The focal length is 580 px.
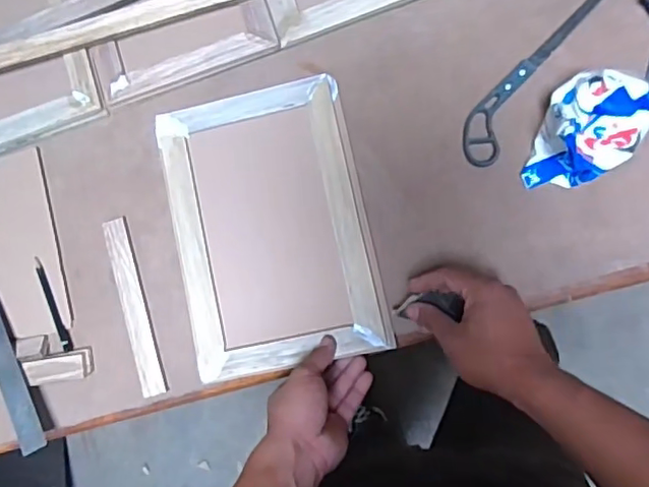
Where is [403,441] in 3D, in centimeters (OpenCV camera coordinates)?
(17.3, 44.2, 131.5)

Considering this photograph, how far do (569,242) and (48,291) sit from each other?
559mm

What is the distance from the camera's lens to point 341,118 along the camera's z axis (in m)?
0.641

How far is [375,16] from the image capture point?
0.651 m

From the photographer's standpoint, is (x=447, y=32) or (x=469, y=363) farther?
(x=447, y=32)

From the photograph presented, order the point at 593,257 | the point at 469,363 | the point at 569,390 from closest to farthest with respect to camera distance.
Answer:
the point at 569,390 → the point at 469,363 → the point at 593,257

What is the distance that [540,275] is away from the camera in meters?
0.611

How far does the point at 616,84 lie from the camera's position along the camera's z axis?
0.572 meters

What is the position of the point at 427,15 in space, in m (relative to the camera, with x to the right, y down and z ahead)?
(0.111, -0.248, 0.654)

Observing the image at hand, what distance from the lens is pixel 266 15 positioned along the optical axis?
25.21 inches

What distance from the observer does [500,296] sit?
1.716ft

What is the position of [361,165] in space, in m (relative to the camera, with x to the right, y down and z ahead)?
(0.039, -0.084, 0.637)

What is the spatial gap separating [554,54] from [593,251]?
0.206 metres

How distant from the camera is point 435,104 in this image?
0.646m

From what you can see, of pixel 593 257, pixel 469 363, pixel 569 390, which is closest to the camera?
pixel 569 390

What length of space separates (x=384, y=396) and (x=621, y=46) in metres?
0.883

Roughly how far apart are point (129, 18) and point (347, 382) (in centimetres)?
46.3

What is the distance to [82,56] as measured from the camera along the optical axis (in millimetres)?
650

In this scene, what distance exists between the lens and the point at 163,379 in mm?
619

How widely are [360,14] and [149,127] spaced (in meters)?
0.265

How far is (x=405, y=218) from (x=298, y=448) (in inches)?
10.46

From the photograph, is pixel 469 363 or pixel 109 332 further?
pixel 109 332

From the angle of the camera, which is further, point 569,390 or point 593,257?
point 593,257
